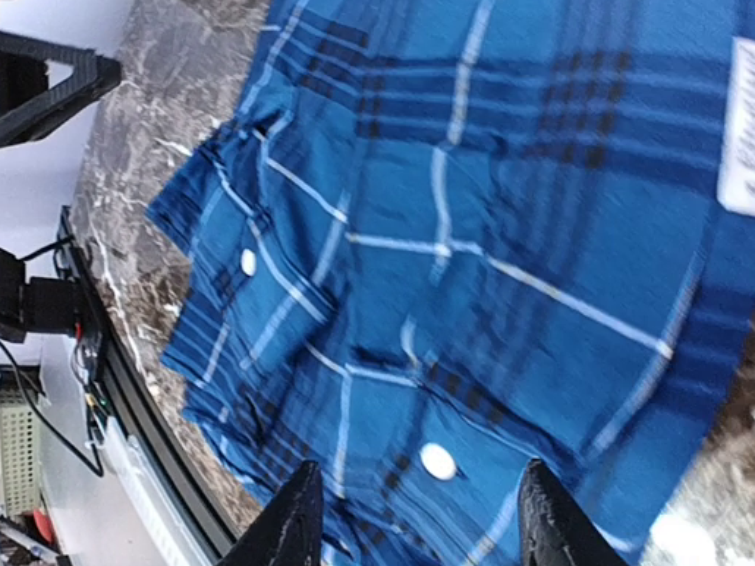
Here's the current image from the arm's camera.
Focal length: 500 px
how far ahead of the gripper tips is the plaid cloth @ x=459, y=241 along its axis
0.097 m.
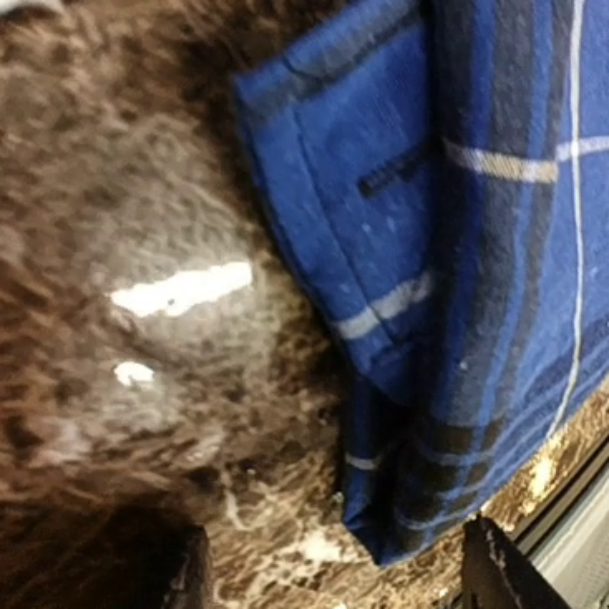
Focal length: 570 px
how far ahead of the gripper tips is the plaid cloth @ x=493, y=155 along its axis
0.011 m.
